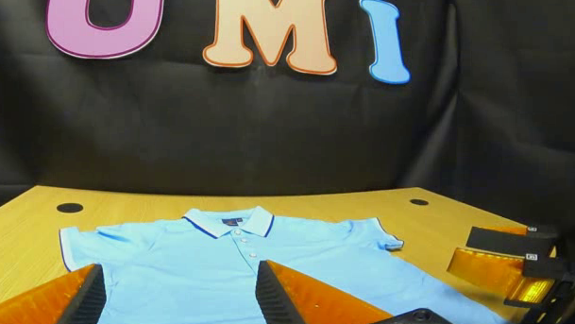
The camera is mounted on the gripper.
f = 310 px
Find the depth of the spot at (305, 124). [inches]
28.1 inches
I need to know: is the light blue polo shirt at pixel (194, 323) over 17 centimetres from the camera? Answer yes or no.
yes
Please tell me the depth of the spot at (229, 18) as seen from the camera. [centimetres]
60.6 centimetres
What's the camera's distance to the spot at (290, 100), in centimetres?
69.1 centimetres
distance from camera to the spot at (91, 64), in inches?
19.9 inches
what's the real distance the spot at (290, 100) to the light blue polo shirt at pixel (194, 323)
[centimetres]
56.6 centimetres
